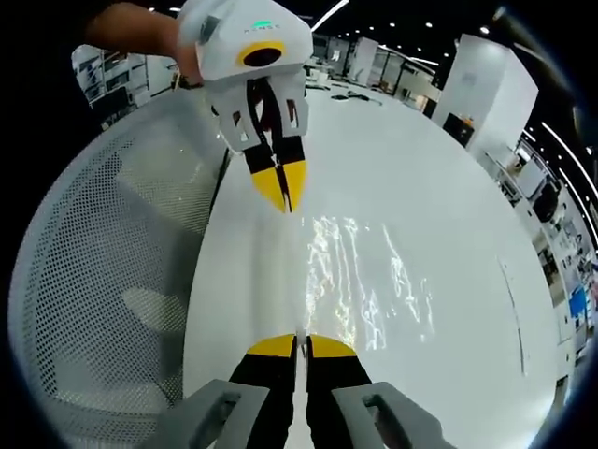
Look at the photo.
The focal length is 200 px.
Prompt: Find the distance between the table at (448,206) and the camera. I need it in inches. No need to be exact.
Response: 14 inches.

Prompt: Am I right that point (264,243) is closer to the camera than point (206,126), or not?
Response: Yep.

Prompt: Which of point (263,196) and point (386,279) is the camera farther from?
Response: Point (263,196).

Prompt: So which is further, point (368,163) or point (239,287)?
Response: Point (368,163).

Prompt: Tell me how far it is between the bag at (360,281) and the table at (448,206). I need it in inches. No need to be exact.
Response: 13 inches.

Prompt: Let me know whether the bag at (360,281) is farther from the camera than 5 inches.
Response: Yep.

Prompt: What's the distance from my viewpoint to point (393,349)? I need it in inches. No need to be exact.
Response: 7 inches.

